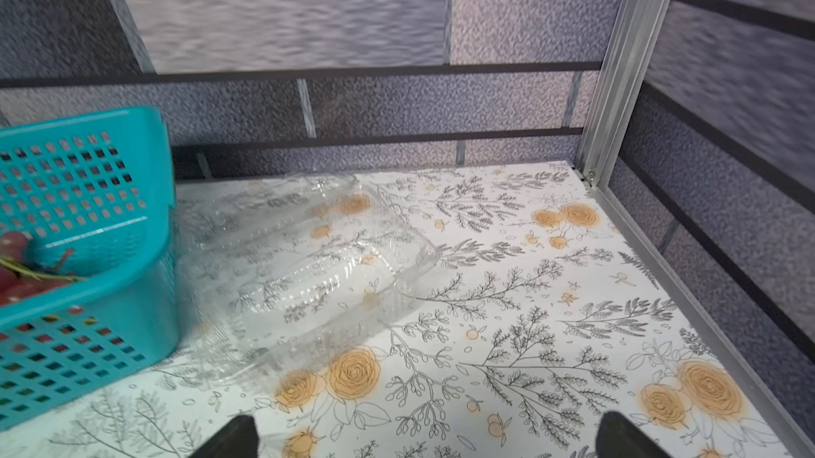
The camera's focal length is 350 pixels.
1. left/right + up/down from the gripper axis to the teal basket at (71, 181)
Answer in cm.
Left 35.7 cm, down 2.4 cm
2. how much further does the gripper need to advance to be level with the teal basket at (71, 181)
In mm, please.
270 mm
